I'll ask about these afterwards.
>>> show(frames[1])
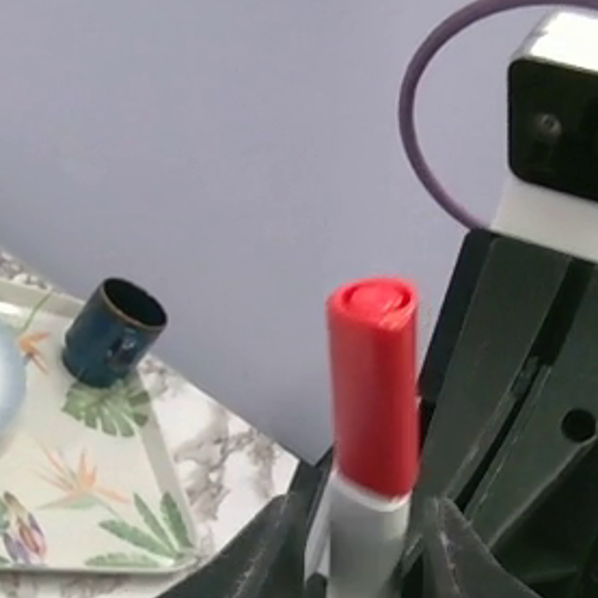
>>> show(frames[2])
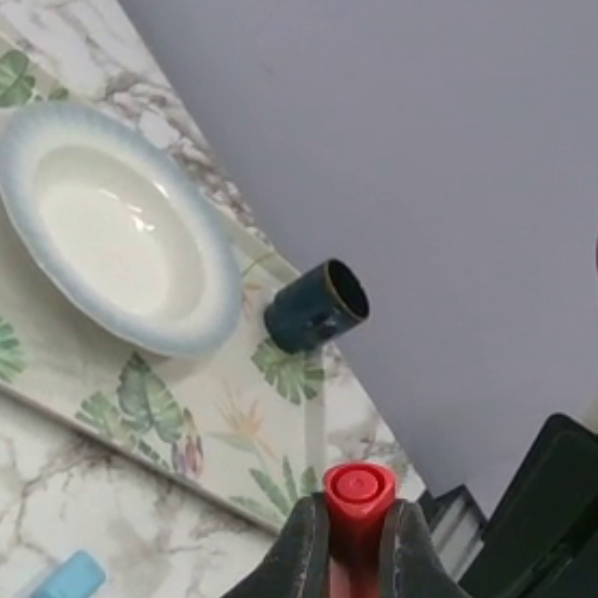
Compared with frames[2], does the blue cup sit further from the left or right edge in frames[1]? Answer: right
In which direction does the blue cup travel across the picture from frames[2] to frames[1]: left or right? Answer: left
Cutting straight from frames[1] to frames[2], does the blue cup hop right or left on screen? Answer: right
